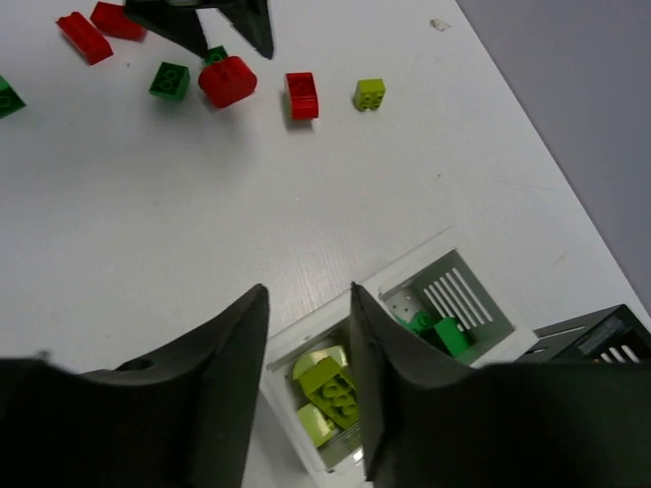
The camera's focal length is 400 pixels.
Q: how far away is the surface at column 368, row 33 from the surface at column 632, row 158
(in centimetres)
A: 37.1 centimetres.
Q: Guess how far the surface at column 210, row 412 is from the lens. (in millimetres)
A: 75 millimetres.
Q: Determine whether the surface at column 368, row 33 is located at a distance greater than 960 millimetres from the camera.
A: No.
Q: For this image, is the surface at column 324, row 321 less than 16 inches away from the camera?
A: Yes.
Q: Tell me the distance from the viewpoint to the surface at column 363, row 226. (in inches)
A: 17.8 inches.
